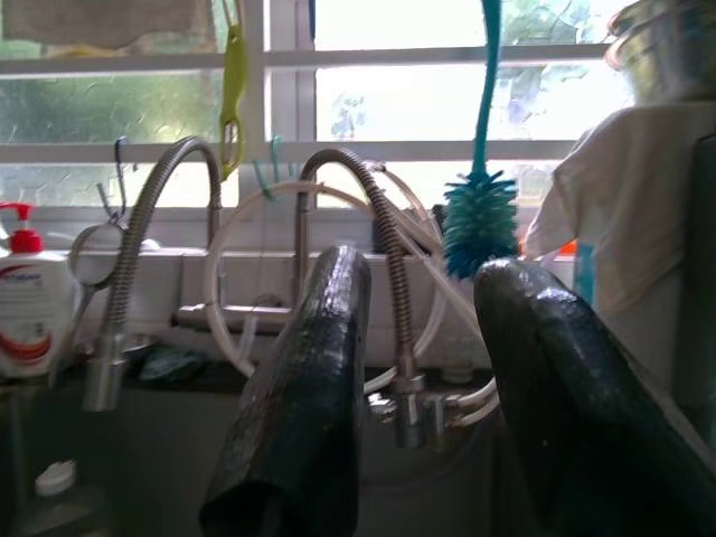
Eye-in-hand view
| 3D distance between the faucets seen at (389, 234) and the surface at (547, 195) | 16.7 centimeters. |
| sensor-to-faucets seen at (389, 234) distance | 35.4 centimeters. |
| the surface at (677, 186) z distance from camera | 33.3 centimeters. |
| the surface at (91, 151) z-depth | 53.4 centimeters. |
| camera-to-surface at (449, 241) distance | 35.1 centimeters. |
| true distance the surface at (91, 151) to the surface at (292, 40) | 27.5 centimeters. |
